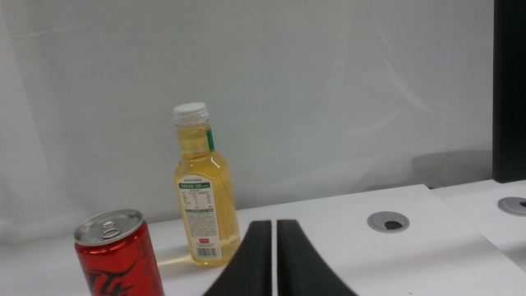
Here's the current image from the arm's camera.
Determine whether the juice bottle or the red can is closer to the gripper's fingertip. Answer in a sentence.
The hand is nearer to either the juice bottle or the red can, and that one is the red can.
Forward distance along the approach axis, fingertips to the round grommet in metres? Answer in a sentence.
Measured along the approach axis, the fingertips are short of the round grommet by 0.360 meters.
From the jaws, how far left or right is the round grommet in metres? Answer in a sentence.
The side offset from the fingertips to the round grommet works out to 0.169 meters right.
